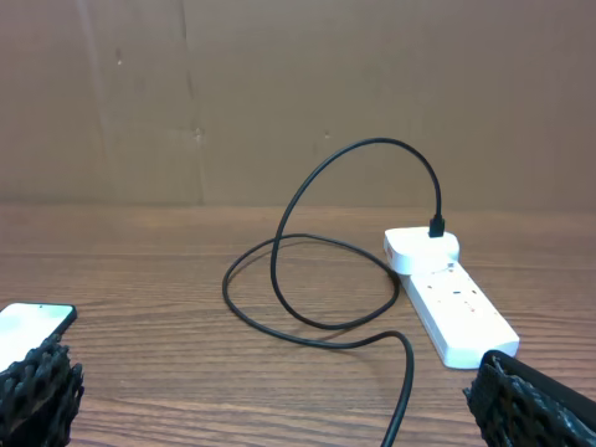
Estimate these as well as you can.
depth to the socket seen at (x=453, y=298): 378 mm
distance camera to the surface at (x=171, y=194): 641 mm
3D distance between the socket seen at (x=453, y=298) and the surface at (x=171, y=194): 451 mm
